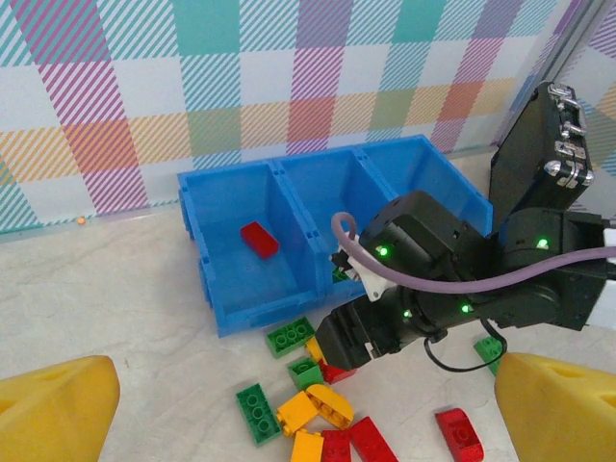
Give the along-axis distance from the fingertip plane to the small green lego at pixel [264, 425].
0.233 meters
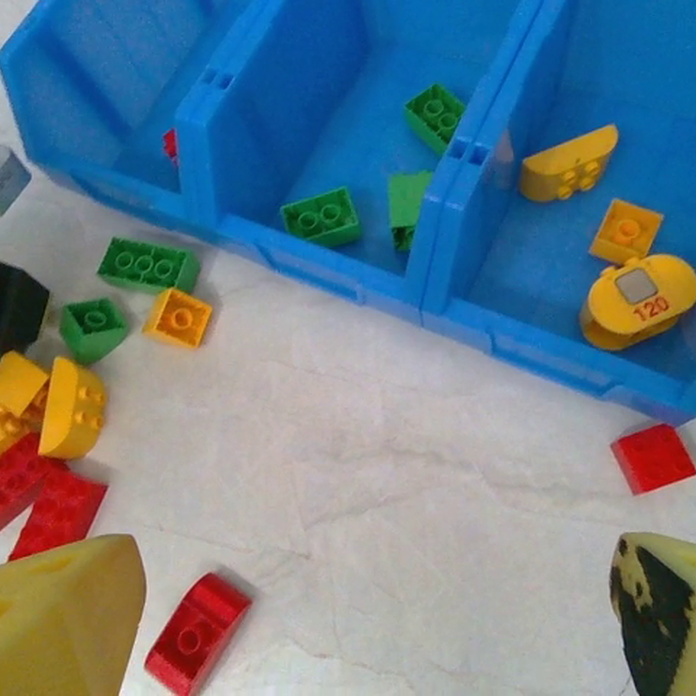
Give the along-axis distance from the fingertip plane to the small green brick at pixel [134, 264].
0.318 meters
